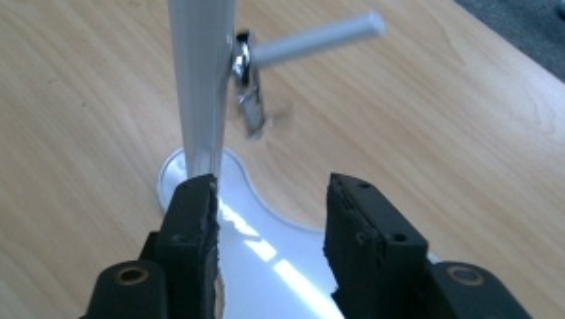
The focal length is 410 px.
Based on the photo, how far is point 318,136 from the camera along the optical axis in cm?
30.1

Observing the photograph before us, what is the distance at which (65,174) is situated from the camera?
10.19 inches

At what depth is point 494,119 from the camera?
1.078 ft

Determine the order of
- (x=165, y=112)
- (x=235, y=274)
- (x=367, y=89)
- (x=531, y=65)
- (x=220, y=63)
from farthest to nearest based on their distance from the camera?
1. (x=531, y=65)
2. (x=367, y=89)
3. (x=165, y=112)
4. (x=235, y=274)
5. (x=220, y=63)

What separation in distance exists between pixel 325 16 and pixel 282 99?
0.287 feet

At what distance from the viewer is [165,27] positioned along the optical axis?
318 mm

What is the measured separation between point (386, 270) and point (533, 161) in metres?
0.293

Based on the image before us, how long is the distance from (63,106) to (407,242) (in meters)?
0.275

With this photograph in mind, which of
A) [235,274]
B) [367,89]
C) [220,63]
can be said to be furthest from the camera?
[367,89]

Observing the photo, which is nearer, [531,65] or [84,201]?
[84,201]

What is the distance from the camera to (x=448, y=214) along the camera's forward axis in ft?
0.956

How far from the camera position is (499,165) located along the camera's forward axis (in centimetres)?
31.3

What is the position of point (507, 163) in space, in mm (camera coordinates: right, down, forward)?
(160, 3, 314)

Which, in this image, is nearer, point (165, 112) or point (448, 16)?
point (165, 112)

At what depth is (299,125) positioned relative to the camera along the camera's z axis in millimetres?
302

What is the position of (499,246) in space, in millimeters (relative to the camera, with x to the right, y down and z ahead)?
(144, 59, 287)

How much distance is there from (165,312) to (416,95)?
30.2 centimetres

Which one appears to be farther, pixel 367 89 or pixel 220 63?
pixel 367 89

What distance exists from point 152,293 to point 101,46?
28.8cm

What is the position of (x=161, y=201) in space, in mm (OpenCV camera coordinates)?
(-80, 27, 262)

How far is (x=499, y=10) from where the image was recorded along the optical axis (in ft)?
3.932

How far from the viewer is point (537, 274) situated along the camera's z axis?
0.930 ft

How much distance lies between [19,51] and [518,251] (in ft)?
1.247
